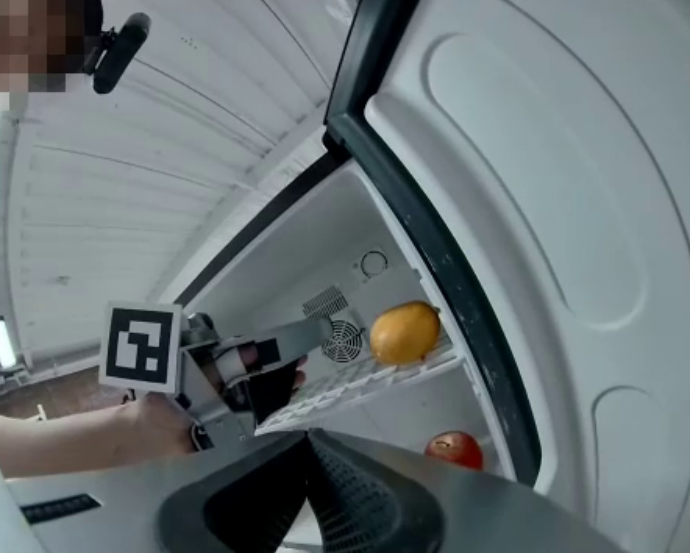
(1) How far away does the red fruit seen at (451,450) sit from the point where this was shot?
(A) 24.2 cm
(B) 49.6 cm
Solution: A
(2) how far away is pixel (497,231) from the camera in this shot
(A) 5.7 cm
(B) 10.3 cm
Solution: B
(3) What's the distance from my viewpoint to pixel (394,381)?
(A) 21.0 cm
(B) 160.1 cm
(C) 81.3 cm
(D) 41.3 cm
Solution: A
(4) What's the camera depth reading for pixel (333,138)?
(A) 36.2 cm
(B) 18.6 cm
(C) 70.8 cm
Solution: B
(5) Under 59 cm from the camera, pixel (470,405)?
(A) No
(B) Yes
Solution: B
